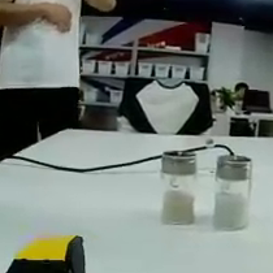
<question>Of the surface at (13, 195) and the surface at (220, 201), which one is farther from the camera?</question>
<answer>The farther one is the surface at (13, 195).</answer>
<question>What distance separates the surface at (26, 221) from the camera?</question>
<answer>The camera is 12.9 inches from the surface at (26, 221).</answer>
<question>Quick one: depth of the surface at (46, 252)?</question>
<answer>Looks like 4.1 inches.</answer>
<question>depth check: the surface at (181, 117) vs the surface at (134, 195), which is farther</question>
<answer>It would be the surface at (181, 117).</answer>
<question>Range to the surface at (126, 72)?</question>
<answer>Somewhere near 200.8 inches.</answer>
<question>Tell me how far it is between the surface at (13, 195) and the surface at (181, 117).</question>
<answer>Approximately 41.5 inches.</answer>
